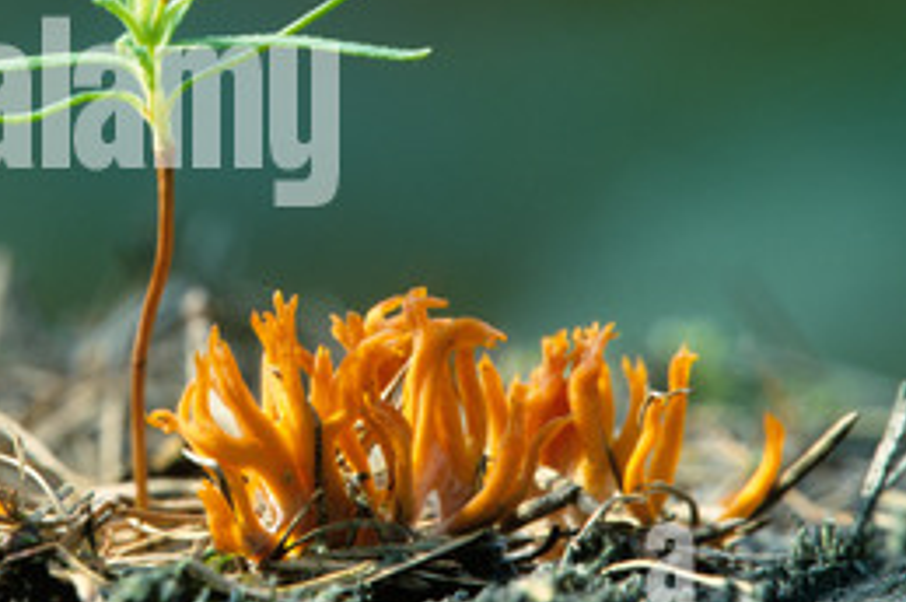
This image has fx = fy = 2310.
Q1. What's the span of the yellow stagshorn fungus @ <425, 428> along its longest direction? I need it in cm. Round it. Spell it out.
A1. five centimetres

